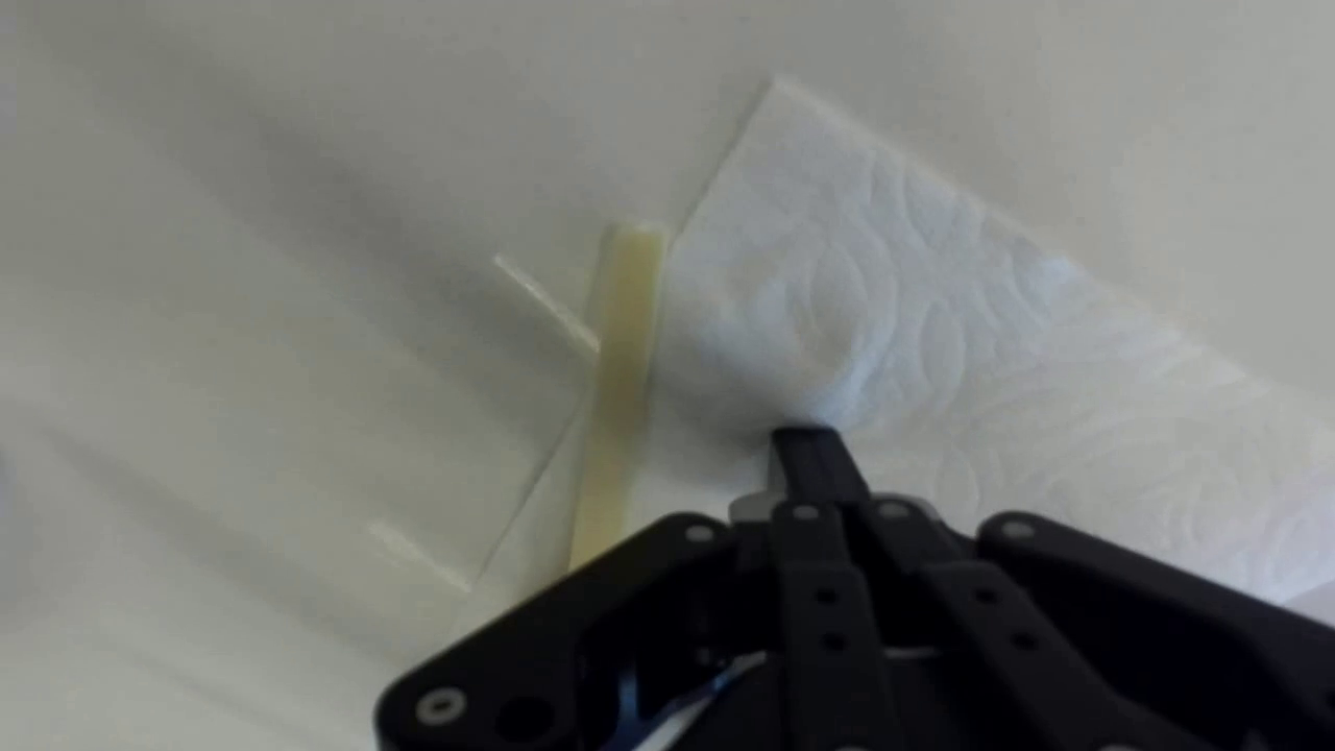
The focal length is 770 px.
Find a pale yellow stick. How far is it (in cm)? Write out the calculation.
Position in the image: (627, 345)
Opposite edges: (594, 397), (648, 402)
Size in the image = √((648 - 594)² + (402 - 397)²) = 54 px
Real size ≈ 1.2 cm
Distance = focal length × real size / size in the image = 770 × 1.2 / 54 = 17.1 cm
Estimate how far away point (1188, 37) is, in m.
0.124
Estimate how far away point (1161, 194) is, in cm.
13.9
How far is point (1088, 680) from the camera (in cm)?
8.0
